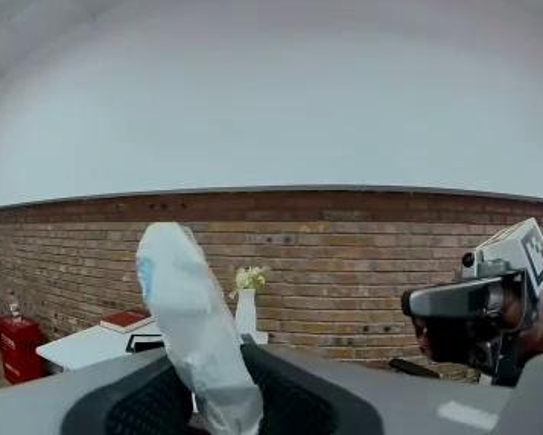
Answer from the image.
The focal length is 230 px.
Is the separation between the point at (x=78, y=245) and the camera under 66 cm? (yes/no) no
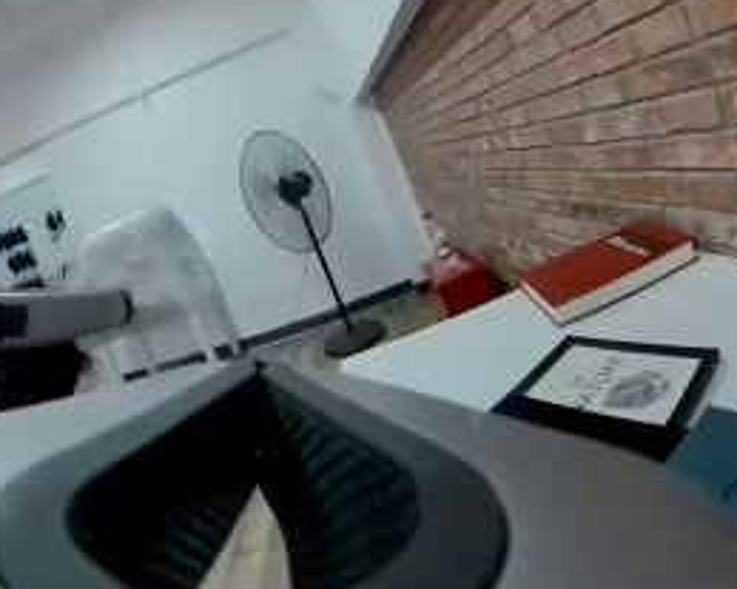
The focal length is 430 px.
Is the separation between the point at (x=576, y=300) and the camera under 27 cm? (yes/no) no
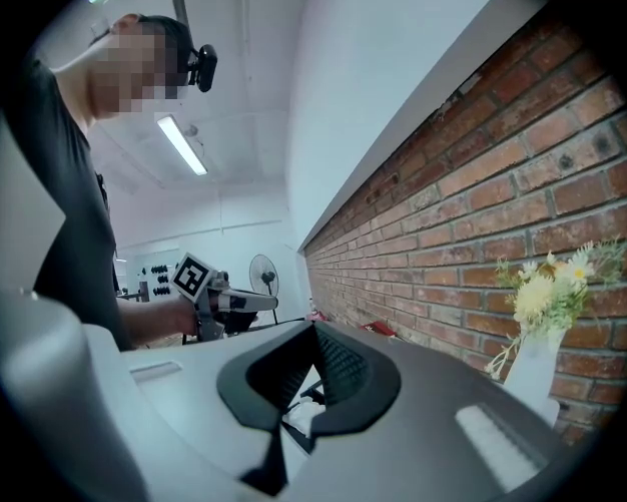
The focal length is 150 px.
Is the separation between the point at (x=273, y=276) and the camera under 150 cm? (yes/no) no
